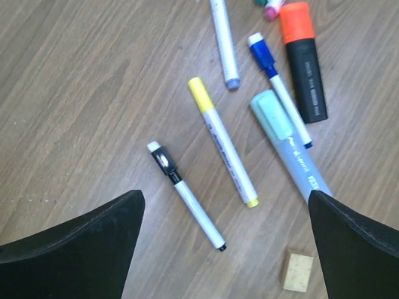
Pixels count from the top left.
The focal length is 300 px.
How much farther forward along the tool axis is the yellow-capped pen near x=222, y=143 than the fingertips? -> 9.4 cm
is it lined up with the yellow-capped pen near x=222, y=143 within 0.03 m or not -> No
